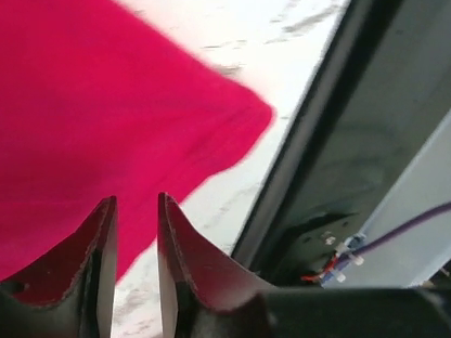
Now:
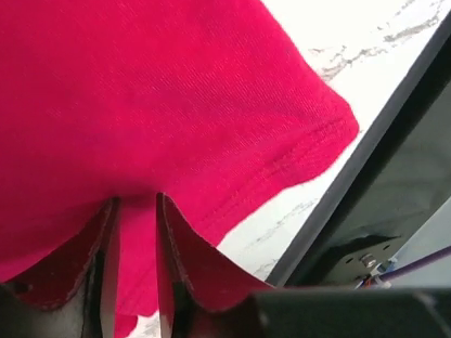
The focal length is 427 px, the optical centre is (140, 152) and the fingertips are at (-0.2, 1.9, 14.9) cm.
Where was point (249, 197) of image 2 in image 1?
[176, 186]
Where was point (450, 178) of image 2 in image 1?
[398, 152]
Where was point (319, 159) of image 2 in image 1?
[238, 146]
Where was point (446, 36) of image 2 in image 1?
[358, 18]
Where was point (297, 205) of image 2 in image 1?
[237, 191]
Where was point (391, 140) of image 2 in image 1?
[328, 119]
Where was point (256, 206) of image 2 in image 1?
[185, 194]
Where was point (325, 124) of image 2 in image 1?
[235, 113]
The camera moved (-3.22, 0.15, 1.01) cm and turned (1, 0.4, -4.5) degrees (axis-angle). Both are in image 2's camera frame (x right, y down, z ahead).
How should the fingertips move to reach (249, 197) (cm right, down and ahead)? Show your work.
In image 1: (176, 186)
Lens distortion: small
Without the rotation = (176, 186) rotated by (-1, -0.4, 4.5) degrees = (170, 196)
Disparity in x = 170 - 249 = -79 px
Pixels from centre = 170 - 140 = 30 px
Depth = (focal length * move right - pixels from centre * move ahead) / disparity = (427 * (-3.22) - 30 * 1.01) / (-79) = (-1374.94 - 30.3) / (-79) = -1405.24 / (-79) = 17.8 cm
Right of the camera = (x - centre x) * depth / focal length = (249 - 140) * 17.8 / 427 = 4.5 cm
Down from the camera = (y - centre y) * depth / focal length = (197 - 152) * 17.8 / 427 = 1.9 cm
From the fingertips = (right, down, depth) - fingertips = (4.5, 1.9, 17.8) - (-0.2, 1.9, 14.9) = (4.7, 0.0, 2.9) cm
Between the fingers? no
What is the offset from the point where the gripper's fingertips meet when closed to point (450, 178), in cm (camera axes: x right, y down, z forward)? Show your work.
In image 1: (398, 152)
Lens distortion: small
Without the rotation = (398, 152) rotated by (-1, -0.4, 4.5) degrees = (393, 179)
Disparity in x = 393 - 450 = -57 px
Pixels from centre = 393 - 140 = 253 px
Depth = (focal length * move right - pixels from centre * move ahead) / disparity = (427 * (-3.22) - 253 * 1.01) / (-57) = (-1374.94 - 255.53) / (-57) = -1630.47 / (-57) = 28.6 cm
Right of the camera ≈ 21.1 cm
Down from the camera ≈ 1.8 cm
From the fingertips = (right, down, depth) - fingertips = (21.1, 1.8, 28.6) - (-0.2, 1.9, 14.9) = (21.3, -0.1, 13.7) cm
Between the fingers? no
